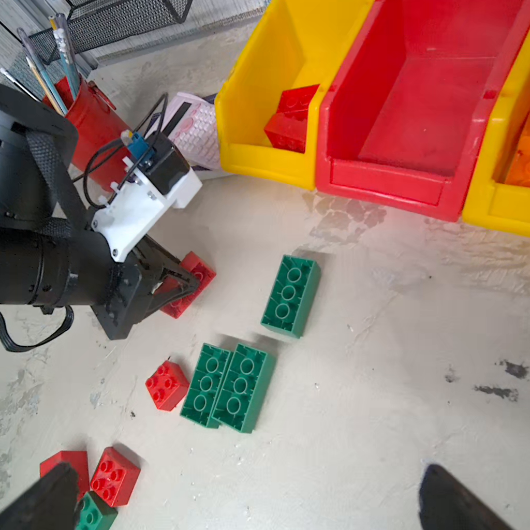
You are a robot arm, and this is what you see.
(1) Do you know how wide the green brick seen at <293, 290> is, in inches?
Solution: 1.5 in
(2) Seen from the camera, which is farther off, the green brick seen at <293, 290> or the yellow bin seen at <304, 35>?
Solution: the yellow bin
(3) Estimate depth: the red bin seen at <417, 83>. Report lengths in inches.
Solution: 13.3 in
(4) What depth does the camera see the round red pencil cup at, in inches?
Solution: 17.5 in
